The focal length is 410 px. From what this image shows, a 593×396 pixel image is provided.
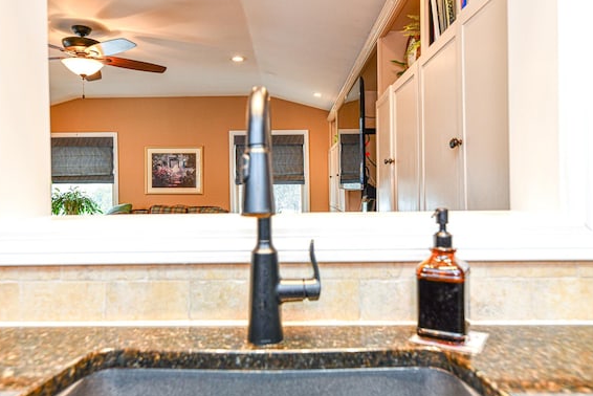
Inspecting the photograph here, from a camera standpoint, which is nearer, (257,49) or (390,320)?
(390,320)

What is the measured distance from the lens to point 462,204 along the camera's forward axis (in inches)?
47.4

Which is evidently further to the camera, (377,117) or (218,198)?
(218,198)

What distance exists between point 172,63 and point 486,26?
4405 mm

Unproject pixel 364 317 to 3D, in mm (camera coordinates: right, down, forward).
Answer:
(115, 204, 700)

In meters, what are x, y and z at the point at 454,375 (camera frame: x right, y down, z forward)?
(0.21, 0.24, 0.56)

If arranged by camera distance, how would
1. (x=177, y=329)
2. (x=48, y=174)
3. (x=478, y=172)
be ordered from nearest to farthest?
1. (x=177, y=329)
2. (x=48, y=174)
3. (x=478, y=172)

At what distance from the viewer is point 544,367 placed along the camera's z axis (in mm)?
536

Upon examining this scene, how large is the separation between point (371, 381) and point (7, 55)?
816 millimetres

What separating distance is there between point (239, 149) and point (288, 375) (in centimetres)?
602

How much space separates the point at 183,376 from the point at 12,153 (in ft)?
1.65

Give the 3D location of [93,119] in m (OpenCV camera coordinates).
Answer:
(-3.27, -1.26, 6.45)

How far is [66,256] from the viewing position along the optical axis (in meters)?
0.68

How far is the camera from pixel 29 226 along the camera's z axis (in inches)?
27.0

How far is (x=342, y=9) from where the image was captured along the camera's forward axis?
2903 millimetres

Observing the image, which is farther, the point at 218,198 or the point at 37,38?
the point at 218,198

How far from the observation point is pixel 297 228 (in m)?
0.69

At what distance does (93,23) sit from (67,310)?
3.58 meters

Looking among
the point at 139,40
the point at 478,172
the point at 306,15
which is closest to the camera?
the point at 478,172

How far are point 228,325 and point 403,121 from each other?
1509 mm

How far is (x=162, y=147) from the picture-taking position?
643 centimetres

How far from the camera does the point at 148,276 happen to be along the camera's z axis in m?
0.70

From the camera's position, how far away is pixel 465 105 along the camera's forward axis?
3.85ft
